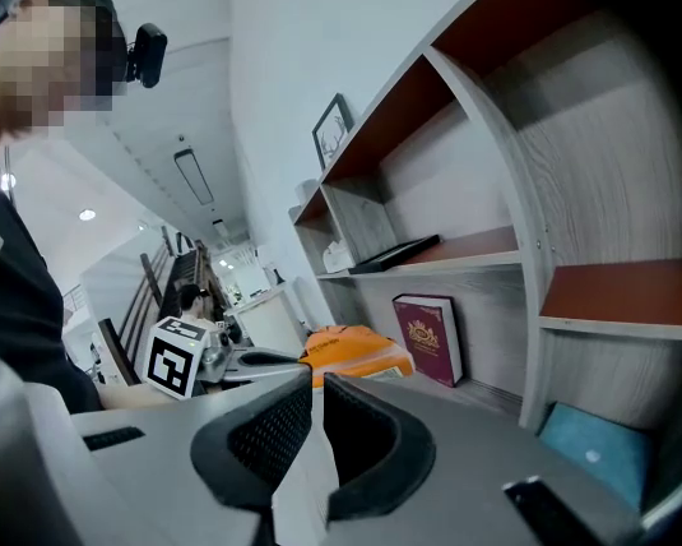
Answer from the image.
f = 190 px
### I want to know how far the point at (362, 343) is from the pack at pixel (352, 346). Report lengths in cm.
1.2 cm.

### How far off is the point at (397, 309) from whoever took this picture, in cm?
49.3 cm.

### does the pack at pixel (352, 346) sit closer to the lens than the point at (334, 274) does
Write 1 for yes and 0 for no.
1

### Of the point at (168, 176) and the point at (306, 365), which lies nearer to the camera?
The point at (306, 365).

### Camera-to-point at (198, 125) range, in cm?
140.0 cm.

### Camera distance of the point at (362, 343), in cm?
21.1 cm.

